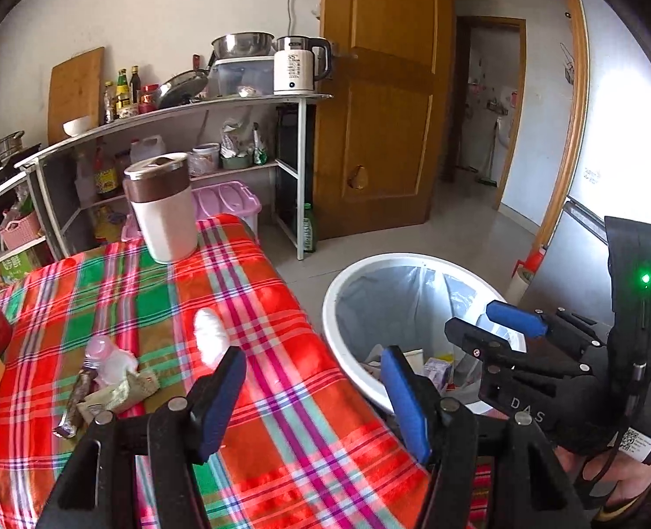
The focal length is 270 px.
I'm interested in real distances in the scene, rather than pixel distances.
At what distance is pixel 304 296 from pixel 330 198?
0.506 metres

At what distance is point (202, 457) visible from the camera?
2.21 inches

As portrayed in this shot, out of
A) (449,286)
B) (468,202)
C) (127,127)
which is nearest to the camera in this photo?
(449,286)

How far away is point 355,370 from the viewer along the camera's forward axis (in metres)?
0.213

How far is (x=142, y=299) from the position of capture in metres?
0.258

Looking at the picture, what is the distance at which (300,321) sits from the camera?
0.258 meters

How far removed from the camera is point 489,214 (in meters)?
2.043

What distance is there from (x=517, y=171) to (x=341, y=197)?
70.48 inches

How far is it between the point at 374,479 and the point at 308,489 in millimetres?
46

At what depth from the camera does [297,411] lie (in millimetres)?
183

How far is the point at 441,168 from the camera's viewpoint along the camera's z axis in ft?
8.378

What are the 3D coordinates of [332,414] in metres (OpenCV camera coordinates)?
(0.006, 0.113, 0.182)

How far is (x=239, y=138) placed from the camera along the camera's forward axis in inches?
41.49

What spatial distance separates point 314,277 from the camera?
1.145 meters

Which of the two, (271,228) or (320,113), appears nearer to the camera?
(320,113)

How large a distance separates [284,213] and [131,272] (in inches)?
43.43

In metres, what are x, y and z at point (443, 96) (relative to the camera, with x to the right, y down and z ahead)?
(0.659, -0.935, 1.170)

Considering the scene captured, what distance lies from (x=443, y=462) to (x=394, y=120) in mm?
1389

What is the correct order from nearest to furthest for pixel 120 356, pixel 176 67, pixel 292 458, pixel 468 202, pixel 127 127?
pixel 292 458, pixel 120 356, pixel 127 127, pixel 176 67, pixel 468 202

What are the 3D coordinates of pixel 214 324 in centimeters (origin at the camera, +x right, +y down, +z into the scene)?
(-9.5, 5.1, 21.3)

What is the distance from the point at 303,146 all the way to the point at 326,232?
51.7 cm

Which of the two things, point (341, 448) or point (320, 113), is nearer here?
point (341, 448)

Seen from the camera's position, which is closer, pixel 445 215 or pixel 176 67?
pixel 176 67
